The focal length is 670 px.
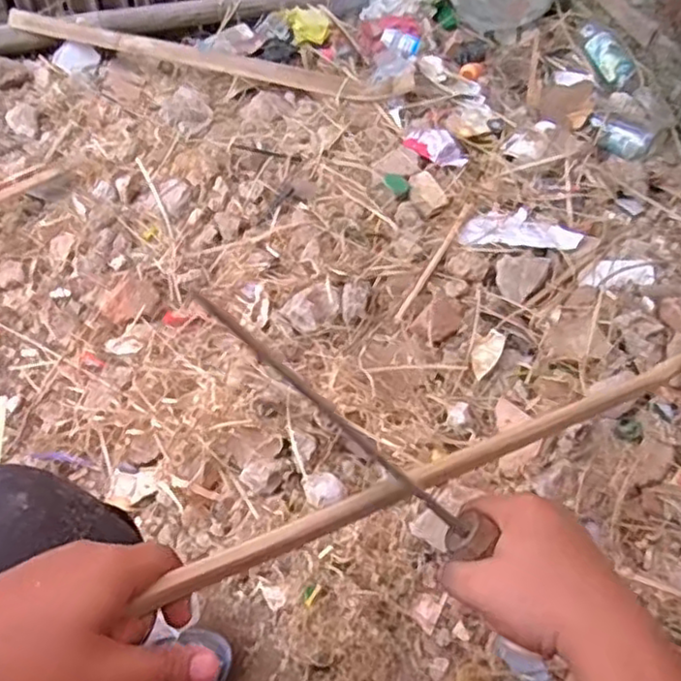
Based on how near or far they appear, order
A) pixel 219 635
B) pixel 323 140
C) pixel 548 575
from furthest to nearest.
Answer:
pixel 323 140
pixel 219 635
pixel 548 575

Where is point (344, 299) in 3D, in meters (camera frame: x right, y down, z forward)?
(0.006, -0.058, 0.969)

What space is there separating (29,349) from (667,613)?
2.848 feet

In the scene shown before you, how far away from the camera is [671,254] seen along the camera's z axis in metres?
1.027

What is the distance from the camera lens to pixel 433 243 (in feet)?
3.419

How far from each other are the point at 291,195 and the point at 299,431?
43.3 centimetres

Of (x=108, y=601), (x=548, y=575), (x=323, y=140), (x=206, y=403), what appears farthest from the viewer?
(x=323, y=140)

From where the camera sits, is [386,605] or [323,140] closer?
[386,605]

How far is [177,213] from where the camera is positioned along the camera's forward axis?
1.064m

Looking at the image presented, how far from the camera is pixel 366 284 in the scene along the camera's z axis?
3.239 feet

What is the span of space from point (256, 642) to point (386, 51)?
105.6 centimetres

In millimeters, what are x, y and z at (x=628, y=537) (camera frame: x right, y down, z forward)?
(338, 231, 785)

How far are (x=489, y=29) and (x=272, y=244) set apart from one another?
0.717 metres

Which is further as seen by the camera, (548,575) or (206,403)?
(206,403)

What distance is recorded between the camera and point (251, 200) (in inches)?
42.33

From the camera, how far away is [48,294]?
984 millimetres

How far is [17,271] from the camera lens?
3.292 feet

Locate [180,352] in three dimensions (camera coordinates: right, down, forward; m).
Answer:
(-0.218, 0.016, 0.926)

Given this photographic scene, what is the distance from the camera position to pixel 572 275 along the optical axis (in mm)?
1009

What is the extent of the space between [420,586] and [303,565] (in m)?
0.138

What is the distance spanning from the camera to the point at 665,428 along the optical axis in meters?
0.859

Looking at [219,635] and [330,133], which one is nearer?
[219,635]

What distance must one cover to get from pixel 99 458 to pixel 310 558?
0.975 ft
